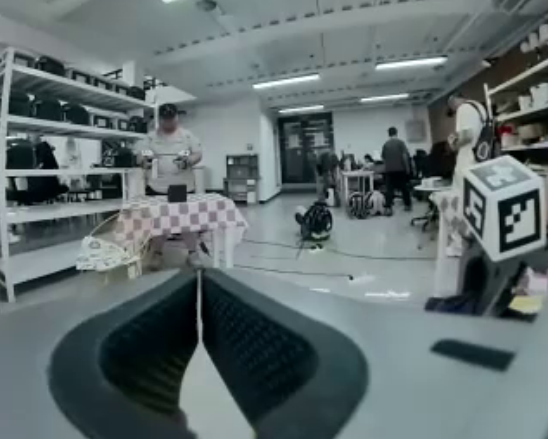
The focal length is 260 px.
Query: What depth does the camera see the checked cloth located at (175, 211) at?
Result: About 1.78 meters.
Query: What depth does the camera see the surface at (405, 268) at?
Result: About 2.58 meters.
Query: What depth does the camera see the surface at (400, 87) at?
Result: About 5.32 meters.
